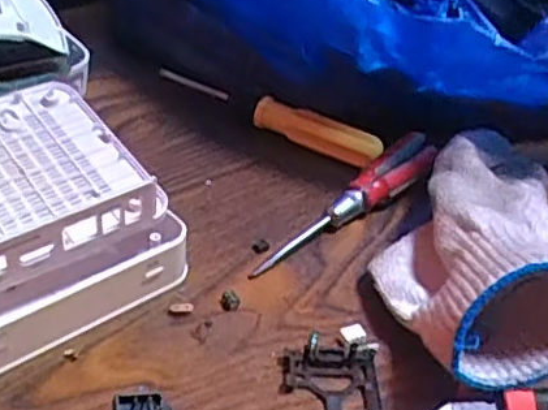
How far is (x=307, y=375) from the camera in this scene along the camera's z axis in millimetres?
323

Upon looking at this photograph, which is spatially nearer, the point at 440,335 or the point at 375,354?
the point at 440,335

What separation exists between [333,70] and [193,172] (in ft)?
0.32

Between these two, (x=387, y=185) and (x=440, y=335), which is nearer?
(x=440, y=335)

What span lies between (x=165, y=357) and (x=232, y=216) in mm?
101

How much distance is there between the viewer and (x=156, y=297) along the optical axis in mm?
349

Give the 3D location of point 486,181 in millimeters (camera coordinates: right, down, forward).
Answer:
(101, -11, 368)

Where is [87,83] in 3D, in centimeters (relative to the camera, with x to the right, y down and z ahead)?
(-11.6, -7.6, 47.8)

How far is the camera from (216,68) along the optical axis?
48.6cm

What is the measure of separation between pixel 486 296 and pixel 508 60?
0.505 ft

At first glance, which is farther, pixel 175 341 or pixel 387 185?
pixel 387 185

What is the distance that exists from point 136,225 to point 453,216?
14.4 cm

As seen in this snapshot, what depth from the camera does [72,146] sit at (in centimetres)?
38.3

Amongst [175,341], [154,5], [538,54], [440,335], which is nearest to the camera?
[440,335]

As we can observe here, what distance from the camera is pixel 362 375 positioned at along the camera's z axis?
325 millimetres

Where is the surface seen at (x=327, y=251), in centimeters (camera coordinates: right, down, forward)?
(2.7, 2.4, 39.0)

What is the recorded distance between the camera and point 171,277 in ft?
1.15

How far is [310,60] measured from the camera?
426mm

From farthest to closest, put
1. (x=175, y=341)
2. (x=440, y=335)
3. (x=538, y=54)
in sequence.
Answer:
(x=538, y=54) → (x=175, y=341) → (x=440, y=335)

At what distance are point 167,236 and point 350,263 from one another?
0.308ft

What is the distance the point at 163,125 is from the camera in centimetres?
46.9

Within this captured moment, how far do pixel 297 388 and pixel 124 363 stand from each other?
2.91 inches

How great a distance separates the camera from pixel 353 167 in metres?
0.45
